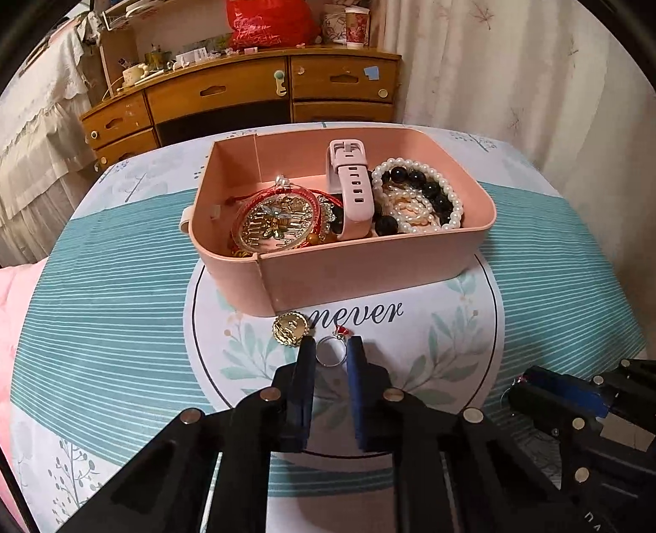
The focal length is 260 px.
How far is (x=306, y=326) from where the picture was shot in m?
0.134

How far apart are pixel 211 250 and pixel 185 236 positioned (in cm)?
6.6

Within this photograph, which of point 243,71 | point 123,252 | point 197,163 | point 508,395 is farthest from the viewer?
point 243,71

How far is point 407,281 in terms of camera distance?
145mm

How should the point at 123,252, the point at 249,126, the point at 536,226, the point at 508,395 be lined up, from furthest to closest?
the point at 249,126 > the point at 536,226 > the point at 123,252 > the point at 508,395

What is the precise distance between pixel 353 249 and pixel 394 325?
0.053m

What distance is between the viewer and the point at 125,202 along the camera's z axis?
212mm

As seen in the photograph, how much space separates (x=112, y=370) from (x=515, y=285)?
279mm

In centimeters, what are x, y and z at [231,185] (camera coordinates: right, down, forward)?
(-8.0, -6.9, 20.2)

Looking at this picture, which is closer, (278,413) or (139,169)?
(278,413)

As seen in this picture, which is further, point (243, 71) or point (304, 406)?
point (243, 71)

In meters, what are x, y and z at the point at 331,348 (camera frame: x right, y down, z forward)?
(0.002, 0.042, 0.128)

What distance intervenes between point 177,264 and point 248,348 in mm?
85

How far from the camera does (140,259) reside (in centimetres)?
16.4

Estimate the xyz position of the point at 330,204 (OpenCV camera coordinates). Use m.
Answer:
(0.002, -0.041, 0.168)

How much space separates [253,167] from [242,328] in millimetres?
134

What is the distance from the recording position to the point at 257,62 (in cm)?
58.4

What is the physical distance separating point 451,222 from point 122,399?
23.4 cm

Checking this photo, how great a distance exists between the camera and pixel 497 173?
25.4cm

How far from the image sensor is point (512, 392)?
0.334ft

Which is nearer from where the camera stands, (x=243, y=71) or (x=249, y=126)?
(x=243, y=71)

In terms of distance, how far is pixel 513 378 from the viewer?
0.114m

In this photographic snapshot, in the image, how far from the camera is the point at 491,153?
0.953 feet
